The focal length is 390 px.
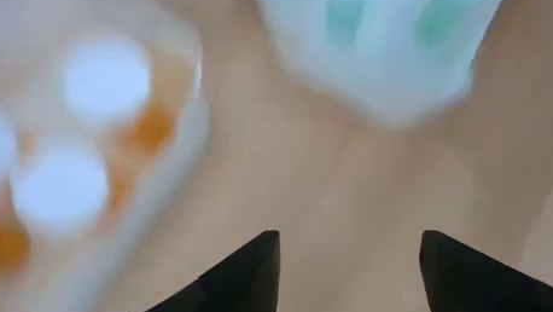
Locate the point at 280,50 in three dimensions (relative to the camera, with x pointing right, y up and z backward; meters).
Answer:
(0.004, 0.081, -0.310)

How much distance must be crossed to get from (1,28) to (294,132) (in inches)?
8.03

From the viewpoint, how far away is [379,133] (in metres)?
0.29

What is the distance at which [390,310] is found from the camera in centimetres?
25.4

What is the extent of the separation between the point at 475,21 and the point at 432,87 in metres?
0.06

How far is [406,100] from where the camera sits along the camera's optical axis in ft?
0.97

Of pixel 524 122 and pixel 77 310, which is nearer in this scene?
pixel 77 310

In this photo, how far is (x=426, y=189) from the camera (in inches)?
10.97

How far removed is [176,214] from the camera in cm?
27.4

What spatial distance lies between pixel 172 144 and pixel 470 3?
0.692ft

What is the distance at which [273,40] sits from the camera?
1.026 ft

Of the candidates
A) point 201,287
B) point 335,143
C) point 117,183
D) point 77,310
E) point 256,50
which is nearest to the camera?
point 201,287

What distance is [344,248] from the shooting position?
0.27 metres

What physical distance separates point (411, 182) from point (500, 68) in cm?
12.6

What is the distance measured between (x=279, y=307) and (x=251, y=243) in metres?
0.18

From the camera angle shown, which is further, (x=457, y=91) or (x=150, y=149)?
(x=457, y=91)

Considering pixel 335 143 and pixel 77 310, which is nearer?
pixel 77 310

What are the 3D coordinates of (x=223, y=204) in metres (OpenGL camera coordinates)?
(-0.036, -0.035, -0.276)

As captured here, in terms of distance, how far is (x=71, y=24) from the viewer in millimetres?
288

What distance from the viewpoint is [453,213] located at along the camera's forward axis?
0.27 m

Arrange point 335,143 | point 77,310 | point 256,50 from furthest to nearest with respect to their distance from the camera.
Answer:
point 256,50, point 335,143, point 77,310

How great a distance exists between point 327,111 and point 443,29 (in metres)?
0.10

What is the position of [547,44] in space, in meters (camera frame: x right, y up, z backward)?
(0.228, 0.095, -0.314)
